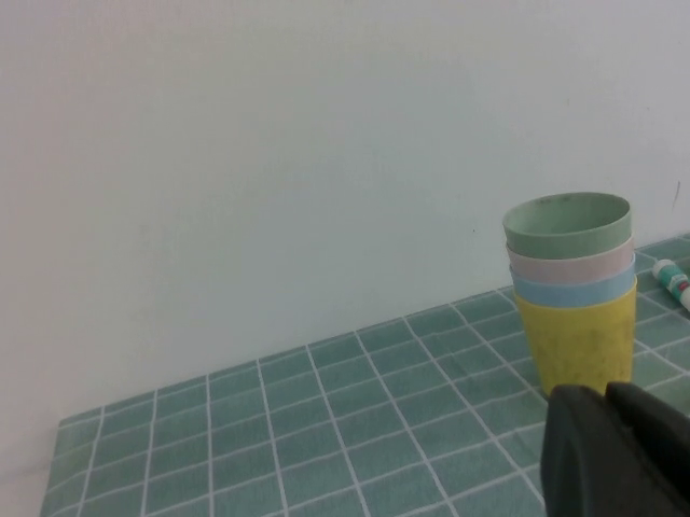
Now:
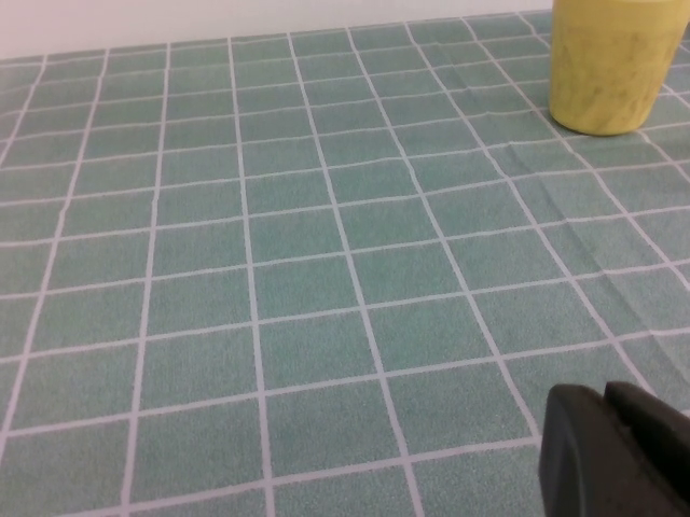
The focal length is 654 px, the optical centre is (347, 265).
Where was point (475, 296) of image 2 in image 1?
out of view
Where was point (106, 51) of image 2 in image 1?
[154, 393]
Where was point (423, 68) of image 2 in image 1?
[426, 360]
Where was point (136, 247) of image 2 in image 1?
out of view
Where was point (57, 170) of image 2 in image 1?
out of view
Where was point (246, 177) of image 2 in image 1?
[289, 508]
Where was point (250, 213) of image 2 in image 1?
out of view
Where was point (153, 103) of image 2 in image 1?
[200, 441]
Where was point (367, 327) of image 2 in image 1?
out of view
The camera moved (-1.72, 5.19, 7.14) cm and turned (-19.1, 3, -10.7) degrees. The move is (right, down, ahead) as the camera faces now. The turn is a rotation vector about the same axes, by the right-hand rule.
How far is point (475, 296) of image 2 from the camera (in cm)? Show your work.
Same point in image 1: out of view, so can't triangulate
Depth by eye ≈ 30.9 cm
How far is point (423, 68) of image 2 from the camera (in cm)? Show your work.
Same point in image 1: (426, 360)
Lens distortion: small
Without the rotation = (426, 360) rotated by (19.1, -3, 10.7) degrees = (393, 151)
Parallax in y = 151 - 68 = 83 px
Pixels from centre = 151 - 265 = -114 px
Depth = (focal length · move down - pixels from centre · move ahead) / parallax = (654 · 5.19 - (-114) · 7.14) / 83 = (3394.26 - (-813.96)) / 83 = 4208.22 / 83 = 50.7 cm
